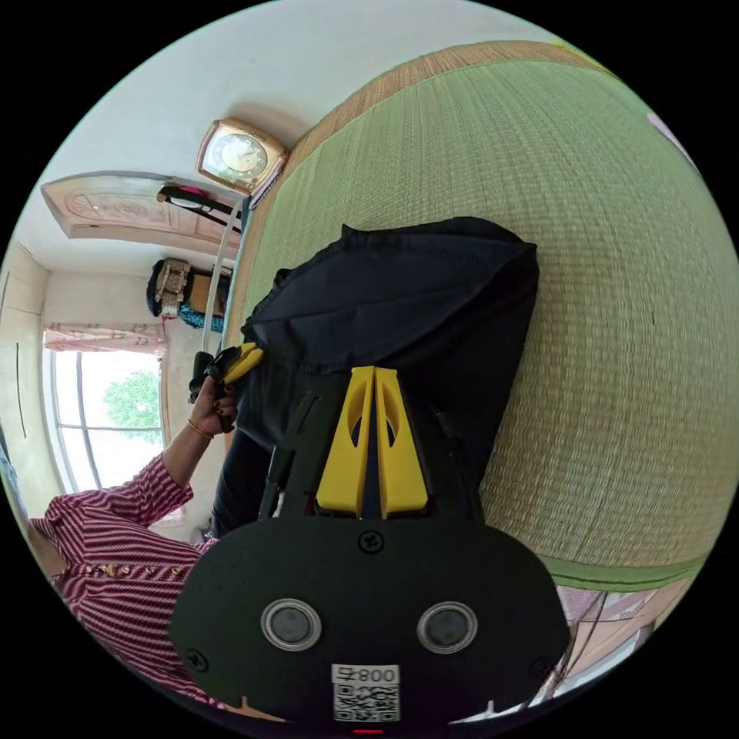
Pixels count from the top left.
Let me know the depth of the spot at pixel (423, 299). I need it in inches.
8.0
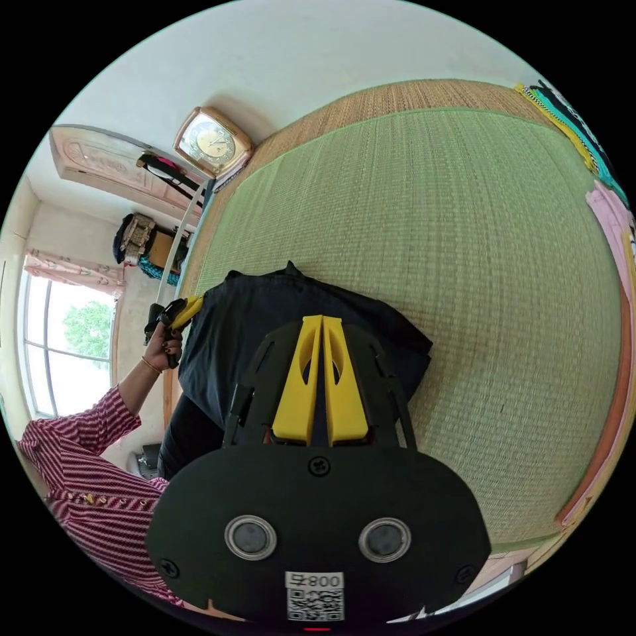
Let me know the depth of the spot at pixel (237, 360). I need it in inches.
16.3
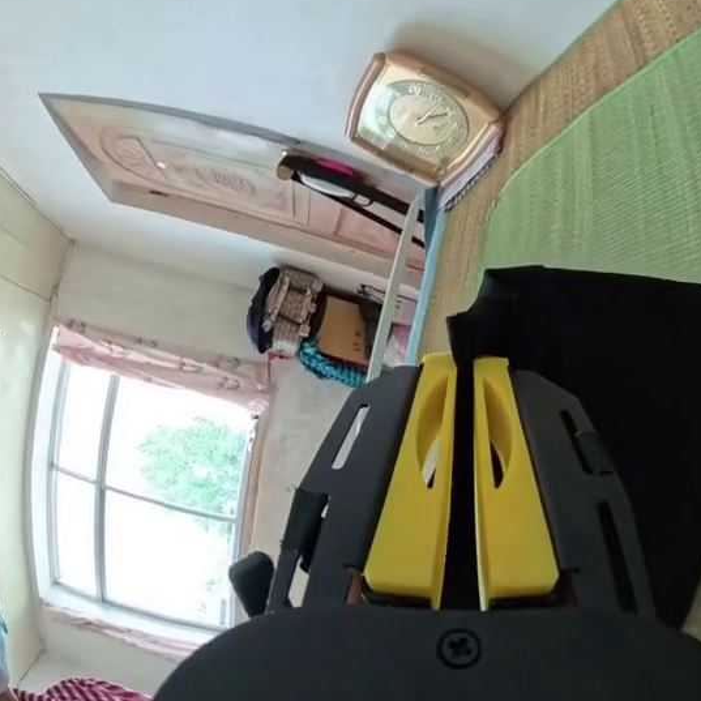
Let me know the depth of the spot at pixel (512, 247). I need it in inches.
27.9
